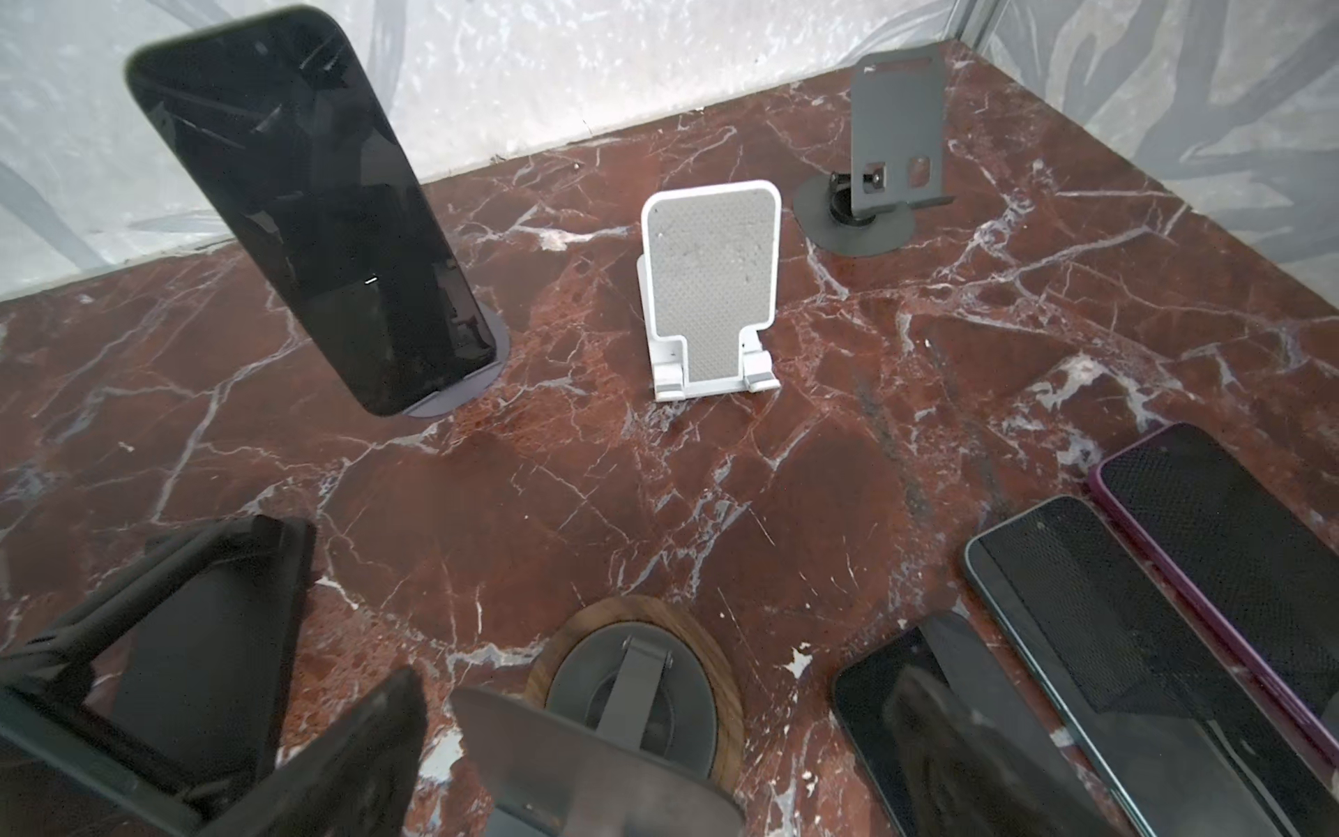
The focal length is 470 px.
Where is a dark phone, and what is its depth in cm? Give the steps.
Location: (258, 100)
Endpoints: (244, 246), (404, 157)
Size in pixels = sqrt((404 - 244)^2 + (246 - 157)^2) = 183 px
Physical size ≈ 7.0 cm
Depth = focal length * physical size / size in pixels = 470 * 7.0 / 183 = 18.0 cm
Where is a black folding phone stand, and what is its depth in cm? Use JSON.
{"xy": [853, 207], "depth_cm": 29.1}
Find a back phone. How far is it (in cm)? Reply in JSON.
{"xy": [1211, 515], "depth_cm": 22.6}
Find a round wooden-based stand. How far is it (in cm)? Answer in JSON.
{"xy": [694, 730], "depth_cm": 18.6}
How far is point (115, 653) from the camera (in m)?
0.22
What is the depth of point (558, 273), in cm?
32.7
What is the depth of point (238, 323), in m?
0.32
